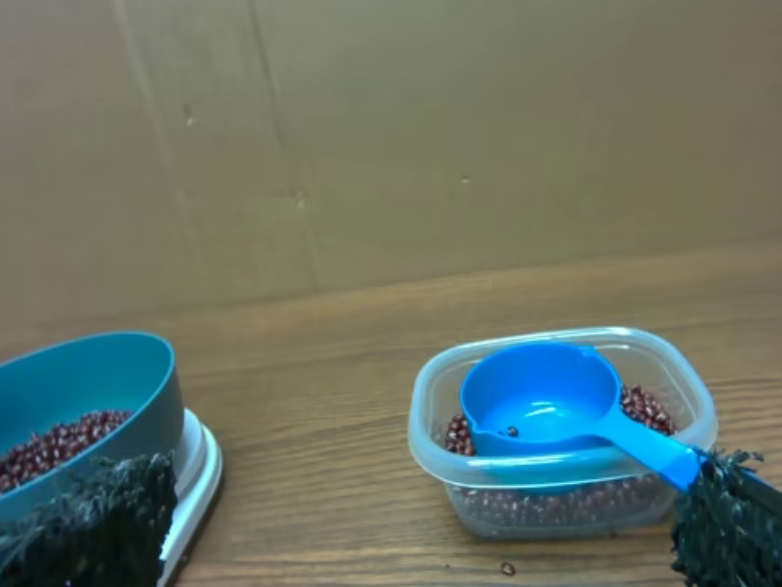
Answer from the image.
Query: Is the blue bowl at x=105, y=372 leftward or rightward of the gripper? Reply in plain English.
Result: Left.
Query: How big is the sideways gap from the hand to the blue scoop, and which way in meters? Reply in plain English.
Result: Should be 0.067 m to the right.
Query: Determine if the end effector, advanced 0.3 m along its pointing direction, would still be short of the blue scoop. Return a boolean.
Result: False
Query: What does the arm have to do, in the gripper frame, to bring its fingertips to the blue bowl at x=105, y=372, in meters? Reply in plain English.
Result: Move 0.238 m to the left, 0.137 m down and 0.243 m forward.
